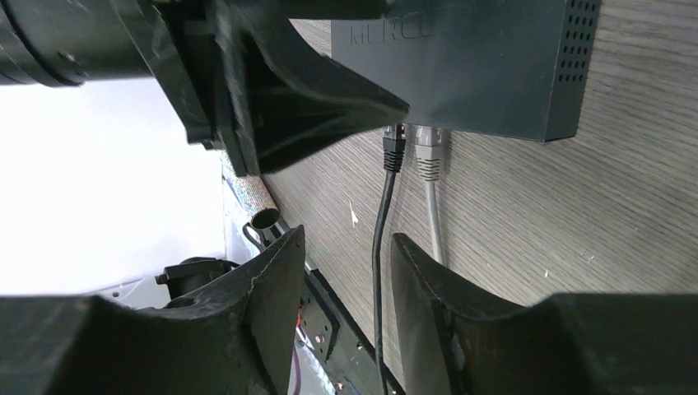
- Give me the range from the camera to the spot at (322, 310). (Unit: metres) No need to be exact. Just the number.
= 0.37
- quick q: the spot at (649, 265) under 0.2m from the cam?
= Yes.
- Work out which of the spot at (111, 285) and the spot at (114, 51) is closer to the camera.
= spot at (114, 51)
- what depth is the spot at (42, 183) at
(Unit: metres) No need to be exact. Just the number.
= 0.51
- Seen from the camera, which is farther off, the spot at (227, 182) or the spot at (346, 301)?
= spot at (227, 182)
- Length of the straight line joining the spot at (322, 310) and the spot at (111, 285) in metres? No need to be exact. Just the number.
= 0.51
